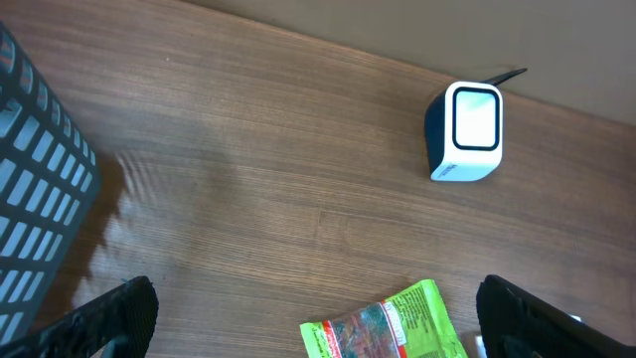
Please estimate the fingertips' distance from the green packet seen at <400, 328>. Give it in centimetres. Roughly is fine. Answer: 33 cm
